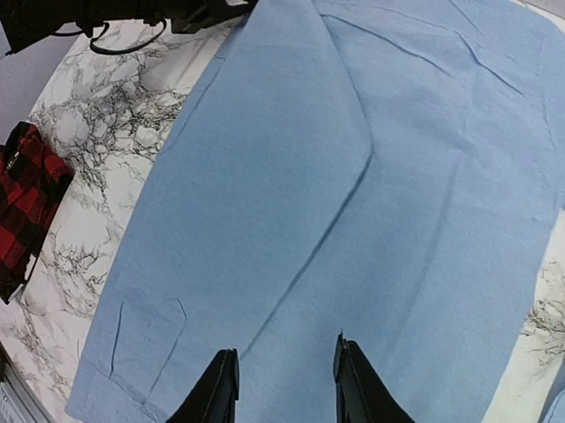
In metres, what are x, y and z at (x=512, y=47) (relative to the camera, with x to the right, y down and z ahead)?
(0.250, -0.171, 0.220)

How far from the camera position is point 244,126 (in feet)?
0.894

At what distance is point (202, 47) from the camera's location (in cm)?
32.8

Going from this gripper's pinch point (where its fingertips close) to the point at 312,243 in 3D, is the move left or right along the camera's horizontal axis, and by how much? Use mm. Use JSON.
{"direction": "right", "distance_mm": 26}

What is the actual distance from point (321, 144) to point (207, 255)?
0.432 ft

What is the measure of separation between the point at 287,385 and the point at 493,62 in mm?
347

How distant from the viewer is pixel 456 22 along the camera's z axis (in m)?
0.245

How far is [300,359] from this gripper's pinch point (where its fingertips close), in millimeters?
127

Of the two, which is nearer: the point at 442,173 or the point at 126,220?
the point at 442,173

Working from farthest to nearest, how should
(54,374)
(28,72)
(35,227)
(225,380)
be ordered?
(28,72) → (35,227) → (54,374) → (225,380)

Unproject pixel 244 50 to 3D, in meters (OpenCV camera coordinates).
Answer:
(-0.034, -0.174, 0.302)

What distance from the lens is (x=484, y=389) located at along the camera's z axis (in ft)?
0.514

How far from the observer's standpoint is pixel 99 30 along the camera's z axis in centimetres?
44.1

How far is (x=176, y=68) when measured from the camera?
12.97 inches

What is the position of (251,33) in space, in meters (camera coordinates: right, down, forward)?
(-0.027, -0.200, 0.305)

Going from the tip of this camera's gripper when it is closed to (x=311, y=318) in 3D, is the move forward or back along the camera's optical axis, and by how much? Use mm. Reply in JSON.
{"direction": "forward", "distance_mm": 115}

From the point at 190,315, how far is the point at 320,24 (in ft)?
1.027

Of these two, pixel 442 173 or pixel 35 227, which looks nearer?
pixel 442 173

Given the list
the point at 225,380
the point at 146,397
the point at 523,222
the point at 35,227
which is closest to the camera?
the point at 225,380

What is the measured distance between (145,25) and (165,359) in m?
0.464

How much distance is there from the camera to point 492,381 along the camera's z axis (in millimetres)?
157

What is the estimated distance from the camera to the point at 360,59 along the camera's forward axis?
260 mm

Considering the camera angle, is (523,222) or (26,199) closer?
(523,222)

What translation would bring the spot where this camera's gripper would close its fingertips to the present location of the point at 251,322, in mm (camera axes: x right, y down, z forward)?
(-19, 34, 125)

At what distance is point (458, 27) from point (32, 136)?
56.2cm

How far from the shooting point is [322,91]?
25.8 cm

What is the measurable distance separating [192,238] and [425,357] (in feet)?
0.687
